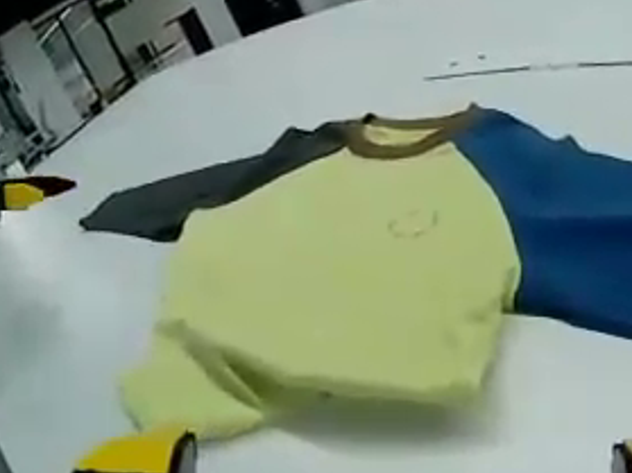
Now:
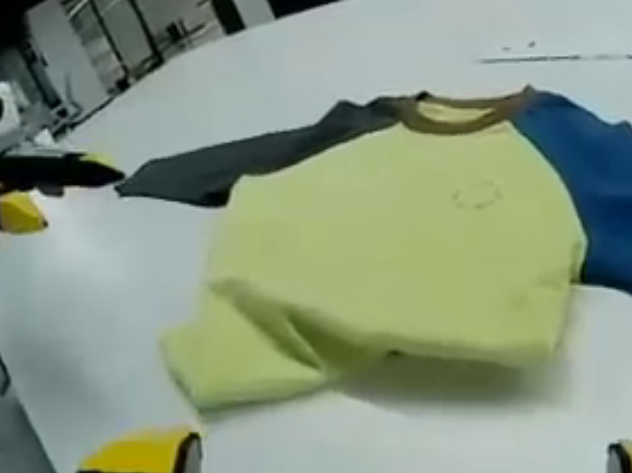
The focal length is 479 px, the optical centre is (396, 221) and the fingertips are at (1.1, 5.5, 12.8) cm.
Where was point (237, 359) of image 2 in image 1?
[186, 399]
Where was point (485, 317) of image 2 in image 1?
[414, 355]
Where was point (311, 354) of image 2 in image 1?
[250, 394]
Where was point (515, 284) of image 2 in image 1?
[444, 318]
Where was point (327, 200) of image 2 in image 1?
[271, 233]
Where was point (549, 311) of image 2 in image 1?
[476, 347]
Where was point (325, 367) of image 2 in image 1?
[264, 407]
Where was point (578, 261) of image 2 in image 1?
[512, 289]
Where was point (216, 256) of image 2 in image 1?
[168, 295]
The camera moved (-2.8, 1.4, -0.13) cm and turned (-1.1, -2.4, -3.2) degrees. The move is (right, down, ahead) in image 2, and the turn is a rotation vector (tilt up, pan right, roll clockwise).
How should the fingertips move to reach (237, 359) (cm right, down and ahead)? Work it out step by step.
Match in image 1: (186, 399)
Lens distortion: too large to triangulate
Depth by eye ≈ 24.7 cm
Right of the camera ≈ -8.9 cm
Down from the camera ≈ 7.6 cm
From the fingertips = (right, down, depth) - fingertips = (-8.9, 7.6, 24.7) - (1.1, 5.5, 12.8) = (-10.0, 2.1, 11.9) cm
Would closing now pinch that exact spot? no
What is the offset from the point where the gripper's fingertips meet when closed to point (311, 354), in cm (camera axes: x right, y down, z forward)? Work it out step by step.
Match in image 1: (250, 394)
Lens distortion: too large to triangulate
Depth by eye ≈ 23.7 cm
Right of the camera ≈ -4.4 cm
Down from the camera ≈ 6.8 cm
From the fingertips = (right, down, depth) - fingertips = (-4.4, 6.8, 23.7) - (1.1, 5.5, 12.8) = (-5.5, 1.3, 10.9) cm
Would closing now pinch that exact spot? no
